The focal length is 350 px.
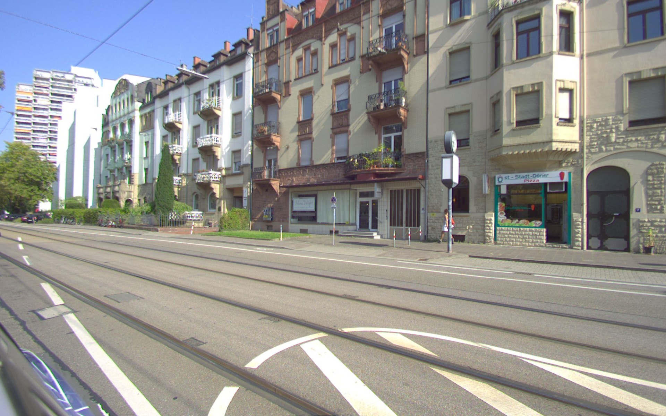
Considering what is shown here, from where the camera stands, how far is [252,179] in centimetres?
3058

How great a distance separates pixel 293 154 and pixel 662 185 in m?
21.1

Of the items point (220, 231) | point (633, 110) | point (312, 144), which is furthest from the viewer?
point (220, 231)

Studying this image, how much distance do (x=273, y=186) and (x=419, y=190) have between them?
12343 mm

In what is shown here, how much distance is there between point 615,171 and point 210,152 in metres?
31.4

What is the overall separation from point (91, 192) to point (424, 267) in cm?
6676

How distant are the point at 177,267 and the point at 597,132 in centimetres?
1748

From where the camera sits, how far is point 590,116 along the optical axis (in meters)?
15.2

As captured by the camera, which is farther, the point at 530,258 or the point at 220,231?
the point at 220,231

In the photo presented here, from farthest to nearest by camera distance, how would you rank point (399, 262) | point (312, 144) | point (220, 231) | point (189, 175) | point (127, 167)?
point (127, 167), point (189, 175), point (220, 231), point (312, 144), point (399, 262)

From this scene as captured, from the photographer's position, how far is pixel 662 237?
44.6 ft

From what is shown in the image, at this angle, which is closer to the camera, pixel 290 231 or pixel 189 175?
pixel 290 231

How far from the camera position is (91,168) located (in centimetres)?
6099

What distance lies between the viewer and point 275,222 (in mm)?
28307

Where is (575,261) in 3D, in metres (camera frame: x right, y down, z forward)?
(8.70, 1.88, 12.12)

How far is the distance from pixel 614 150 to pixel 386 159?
1073 cm

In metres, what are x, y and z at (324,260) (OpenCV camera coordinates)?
(-0.13, 1.89, 12.46)

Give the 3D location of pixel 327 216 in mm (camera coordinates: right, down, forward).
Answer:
(-35, 666, 24802)

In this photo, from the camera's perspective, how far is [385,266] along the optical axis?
11309mm

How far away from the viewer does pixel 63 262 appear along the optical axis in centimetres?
1050

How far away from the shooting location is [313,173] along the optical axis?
25.8m

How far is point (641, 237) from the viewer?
551 inches

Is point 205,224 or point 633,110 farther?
point 205,224
